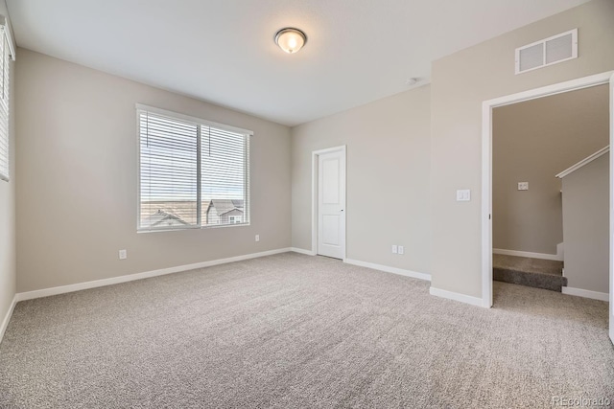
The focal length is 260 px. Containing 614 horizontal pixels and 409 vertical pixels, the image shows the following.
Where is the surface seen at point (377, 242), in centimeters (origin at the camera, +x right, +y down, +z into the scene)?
(115, 63, 418)

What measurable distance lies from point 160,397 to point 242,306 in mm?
1257

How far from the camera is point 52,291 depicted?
2.97 meters

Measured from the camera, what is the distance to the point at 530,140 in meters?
4.23

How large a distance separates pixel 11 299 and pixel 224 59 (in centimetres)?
331

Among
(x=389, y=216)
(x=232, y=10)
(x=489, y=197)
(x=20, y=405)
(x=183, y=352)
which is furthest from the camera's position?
(x=389, y=216)

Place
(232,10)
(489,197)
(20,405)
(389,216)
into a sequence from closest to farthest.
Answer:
(20,405) → (232,10) → (489,197) → (389,216)

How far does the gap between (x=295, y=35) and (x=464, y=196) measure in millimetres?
2405

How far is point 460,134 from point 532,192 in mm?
2558

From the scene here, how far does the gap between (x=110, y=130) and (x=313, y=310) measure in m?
3.41

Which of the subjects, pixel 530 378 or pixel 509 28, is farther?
pixel 509 28

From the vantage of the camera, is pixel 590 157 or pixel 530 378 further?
pixel 590 157

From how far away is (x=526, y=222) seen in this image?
4.25 m

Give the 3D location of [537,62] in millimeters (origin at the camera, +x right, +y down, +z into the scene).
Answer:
(2101, -1293, 2332)

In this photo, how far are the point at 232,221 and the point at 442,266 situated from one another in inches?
135

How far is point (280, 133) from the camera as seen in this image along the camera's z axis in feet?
17.9

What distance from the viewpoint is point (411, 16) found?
2260mm

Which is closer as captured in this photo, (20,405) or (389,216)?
(20,405)

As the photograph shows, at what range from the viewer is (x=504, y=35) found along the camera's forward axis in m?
2.50

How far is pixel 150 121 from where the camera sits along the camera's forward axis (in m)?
3.69

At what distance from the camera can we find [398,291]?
3111 millimetres

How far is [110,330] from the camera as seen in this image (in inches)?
85.3

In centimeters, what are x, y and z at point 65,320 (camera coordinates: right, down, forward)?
(-220, 106, 234)
